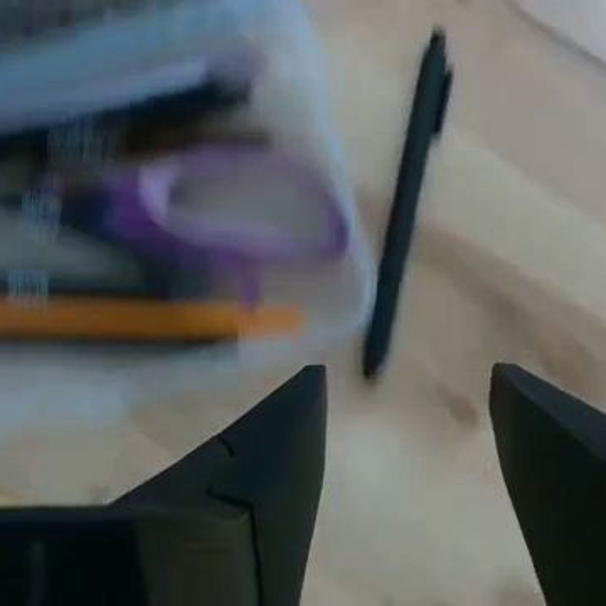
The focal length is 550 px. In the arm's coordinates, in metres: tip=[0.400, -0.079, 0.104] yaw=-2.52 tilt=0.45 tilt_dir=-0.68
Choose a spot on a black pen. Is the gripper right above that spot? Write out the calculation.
Black pen: at (433, 81)
Where the gripper would land: (434, 370)
Offset right in the image: about 0.000 m
Offset up in the image: about 0.119 m
Image right, in the arm's axes = (cos(yaw), sin(yaw)) = (cos(-2.52), sin(-2.52)) = (-0.813, -0.582)
Image up, in the arm's axes = (-sin(yaw), cos(yaw)) = (0.582, -0.813)
Move = offset right * image right + offset up * image up = 0.000 * (-0.813, -0.582) + 0.119 * (0.582, -0.813) = (0.069, -0.097) m
Target = tip + move = (0.400, -0.079) + (0.069, -0.097) = (0.469, -0.176) m
Distance to move = sqrt(0.069^2 + (-0.097)^2) = 0.119 m
Lined up (within 0.02 m)? 0.119 >= 0.02, so no
